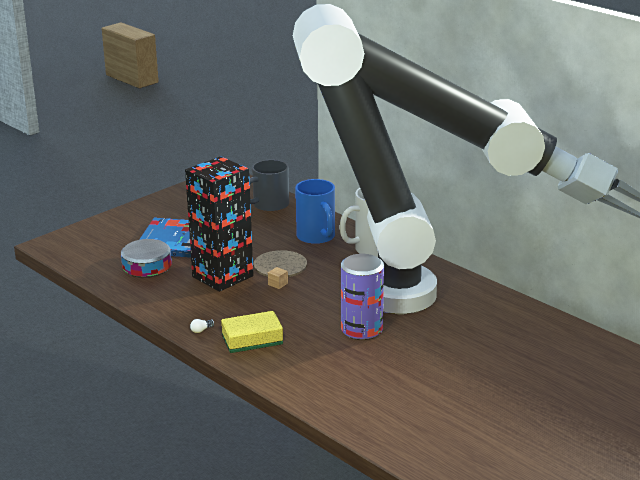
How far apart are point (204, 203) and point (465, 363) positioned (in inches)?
19.57

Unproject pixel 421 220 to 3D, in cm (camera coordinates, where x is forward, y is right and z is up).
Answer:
(191.3, 15.8, 3.0)

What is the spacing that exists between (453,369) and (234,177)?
47.3 centimetres

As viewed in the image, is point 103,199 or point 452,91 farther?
point 103,199

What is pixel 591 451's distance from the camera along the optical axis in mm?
1656

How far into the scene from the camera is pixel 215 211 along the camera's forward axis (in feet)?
6.501

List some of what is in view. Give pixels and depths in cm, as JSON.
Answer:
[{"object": "box", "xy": [219, 222], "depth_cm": 199.6}, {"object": "mug", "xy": [270, 185], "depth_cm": 229.7}]

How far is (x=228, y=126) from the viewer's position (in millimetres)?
4844

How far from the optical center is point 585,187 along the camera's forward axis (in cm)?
198.0

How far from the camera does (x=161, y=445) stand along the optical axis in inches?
118.55

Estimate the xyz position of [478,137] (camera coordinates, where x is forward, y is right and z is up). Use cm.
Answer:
(194.6, 25.2, 16.3)

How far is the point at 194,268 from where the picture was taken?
2081mm

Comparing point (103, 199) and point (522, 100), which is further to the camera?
point (103, 199)

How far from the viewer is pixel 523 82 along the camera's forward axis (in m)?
2.235

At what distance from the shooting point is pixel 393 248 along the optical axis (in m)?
1.930

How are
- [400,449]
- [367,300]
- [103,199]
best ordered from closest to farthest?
1. [400,449]
2. [367,300]
3. [103,199]

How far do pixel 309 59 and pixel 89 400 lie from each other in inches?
65.89

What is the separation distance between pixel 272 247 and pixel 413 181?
0.459m
